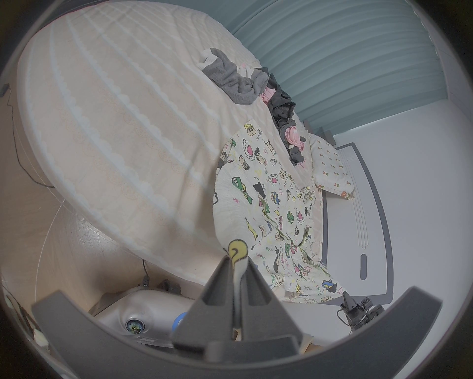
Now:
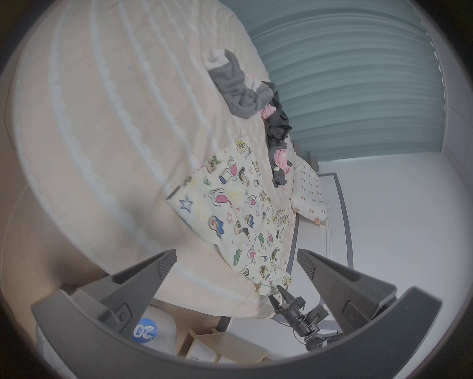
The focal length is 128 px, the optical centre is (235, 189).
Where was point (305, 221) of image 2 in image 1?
[333, 197]
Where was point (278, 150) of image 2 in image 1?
[288, 128]
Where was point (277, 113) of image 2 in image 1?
[277, 94]
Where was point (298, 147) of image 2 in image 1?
[309, 125]
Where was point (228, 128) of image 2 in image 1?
[235, 115]
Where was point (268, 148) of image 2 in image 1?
[277, 128]
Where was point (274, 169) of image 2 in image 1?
[288, 147]
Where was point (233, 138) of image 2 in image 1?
[241, 123]
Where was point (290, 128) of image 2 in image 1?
[293, 104]
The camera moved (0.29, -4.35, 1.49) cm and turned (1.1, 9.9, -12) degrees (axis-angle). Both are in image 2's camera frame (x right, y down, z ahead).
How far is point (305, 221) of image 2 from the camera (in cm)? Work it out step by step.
In image 1: (333, 197)
Lens distortion: too large to triangulate
Depth ≈ 100.0 cm
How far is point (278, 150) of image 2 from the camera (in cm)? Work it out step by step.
In image 1: (288, 128)
Lens distortion: too large to triangulate
Depth ≈ 55.9 cm
